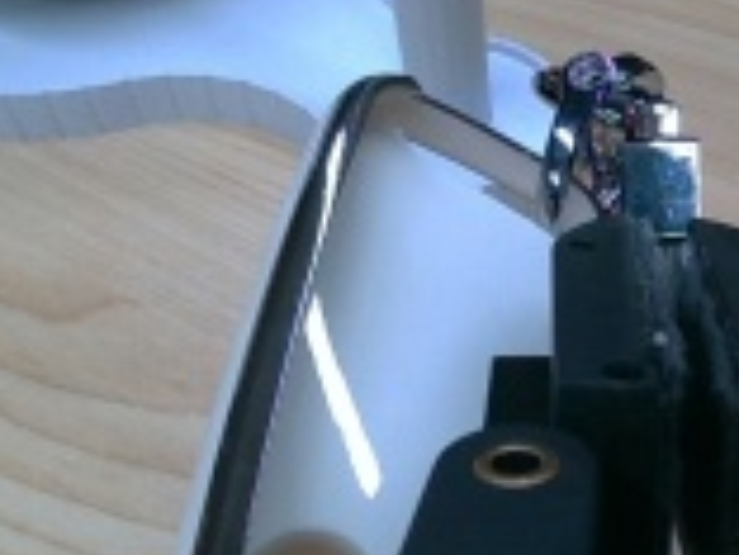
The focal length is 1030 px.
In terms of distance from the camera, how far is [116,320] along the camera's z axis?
0.24 meters

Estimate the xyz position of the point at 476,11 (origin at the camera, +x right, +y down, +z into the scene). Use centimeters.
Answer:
(2.3, -5.5, 21.4)

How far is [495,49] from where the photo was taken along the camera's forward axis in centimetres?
26.6

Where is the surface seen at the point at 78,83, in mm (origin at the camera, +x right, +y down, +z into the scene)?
(-72, -49, 280)

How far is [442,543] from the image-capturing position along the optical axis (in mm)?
64

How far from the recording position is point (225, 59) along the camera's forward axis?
0.915ft

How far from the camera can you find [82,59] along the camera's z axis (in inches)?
11.30

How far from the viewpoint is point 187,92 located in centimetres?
28.0

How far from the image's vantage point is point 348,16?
28.4 cm

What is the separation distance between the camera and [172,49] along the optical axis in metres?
0.28

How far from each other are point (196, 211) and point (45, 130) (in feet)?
0.17

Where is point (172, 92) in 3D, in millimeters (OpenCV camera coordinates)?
(-49, -48, 280)

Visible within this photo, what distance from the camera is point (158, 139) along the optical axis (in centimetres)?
28.2

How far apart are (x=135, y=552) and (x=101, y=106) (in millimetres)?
124
